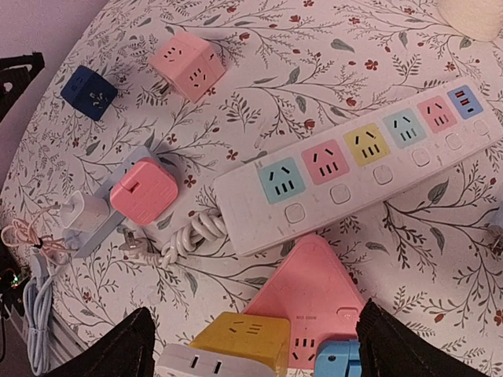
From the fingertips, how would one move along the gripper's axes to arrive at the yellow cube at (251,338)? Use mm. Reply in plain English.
Head 2 millimeters to the left, 73 millimeters down and 39 millimeters forward.

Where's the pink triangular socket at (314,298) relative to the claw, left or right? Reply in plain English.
For the pink triangular socket at (314,298), it's right.

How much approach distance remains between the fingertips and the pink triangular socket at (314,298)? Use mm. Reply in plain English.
Approx. 73 millimeters.

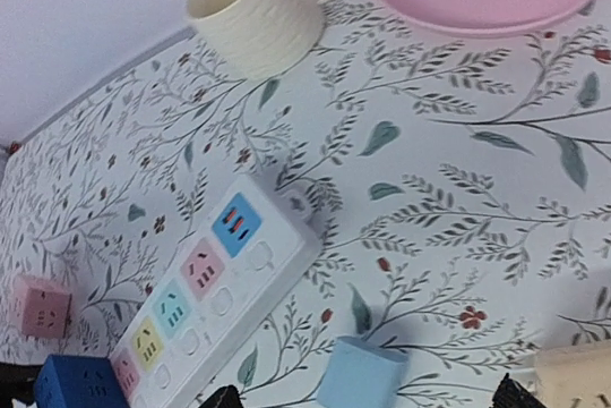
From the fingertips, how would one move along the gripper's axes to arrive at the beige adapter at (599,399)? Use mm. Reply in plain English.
Head 98 millimeters to the right, 40 millimeters down and 19 millimeters forward.

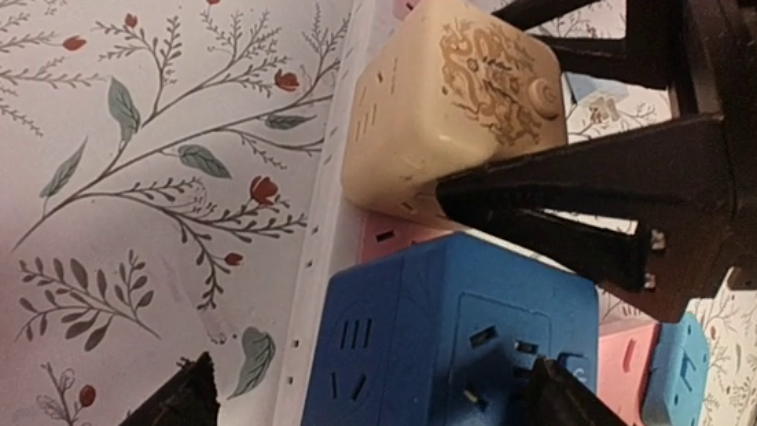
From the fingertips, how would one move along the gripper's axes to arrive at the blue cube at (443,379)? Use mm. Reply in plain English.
Head 14 millimeters to the right, 10 millimeters up and 5 millimeters back.

